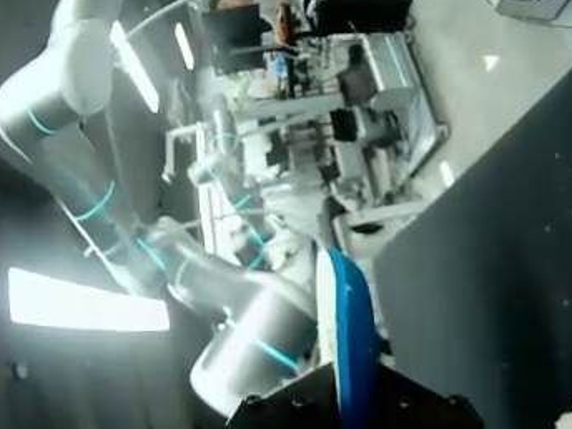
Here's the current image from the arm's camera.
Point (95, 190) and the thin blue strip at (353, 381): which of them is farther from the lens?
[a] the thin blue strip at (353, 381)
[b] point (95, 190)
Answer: b
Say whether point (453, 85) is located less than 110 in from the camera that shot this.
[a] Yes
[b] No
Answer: a
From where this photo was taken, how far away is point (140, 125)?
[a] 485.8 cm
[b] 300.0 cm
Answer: a
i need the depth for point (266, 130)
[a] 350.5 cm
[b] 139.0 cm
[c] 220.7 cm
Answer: c
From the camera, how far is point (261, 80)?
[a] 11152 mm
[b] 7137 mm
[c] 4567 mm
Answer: c
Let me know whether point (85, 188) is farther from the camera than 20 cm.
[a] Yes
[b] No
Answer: a
